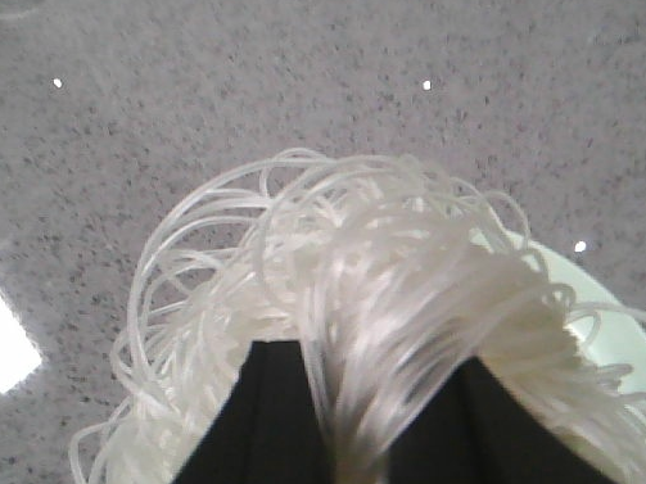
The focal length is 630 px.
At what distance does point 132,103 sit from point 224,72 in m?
0.056

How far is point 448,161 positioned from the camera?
0.310m

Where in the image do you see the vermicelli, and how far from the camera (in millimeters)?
[360, 307], 105 millimeters

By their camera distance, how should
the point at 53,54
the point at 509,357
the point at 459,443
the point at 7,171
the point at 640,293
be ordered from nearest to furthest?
1. the point at 459,443
2. the point at 509,357
3. the point at 640,293
4. the point at 7,171
5. the point at 53,54

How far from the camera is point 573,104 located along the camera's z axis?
320 millimetres

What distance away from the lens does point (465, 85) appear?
0.341 meters

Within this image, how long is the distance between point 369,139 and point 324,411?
0.244 m

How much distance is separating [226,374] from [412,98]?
24.4cm

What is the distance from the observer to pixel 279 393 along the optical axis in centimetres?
9.2

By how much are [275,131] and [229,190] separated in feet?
0.158

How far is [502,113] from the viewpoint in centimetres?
32.4

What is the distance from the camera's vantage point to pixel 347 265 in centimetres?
11.2

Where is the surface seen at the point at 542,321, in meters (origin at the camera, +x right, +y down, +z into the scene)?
(0.038, 0.014, 0.111)

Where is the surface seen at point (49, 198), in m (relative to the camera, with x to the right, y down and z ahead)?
(-0.143, -0.023, 0.338)

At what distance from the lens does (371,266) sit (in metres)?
0.110

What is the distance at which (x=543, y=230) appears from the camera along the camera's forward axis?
0.906 ft

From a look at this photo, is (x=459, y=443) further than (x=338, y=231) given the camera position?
No

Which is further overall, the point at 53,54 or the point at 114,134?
the point at 53,54
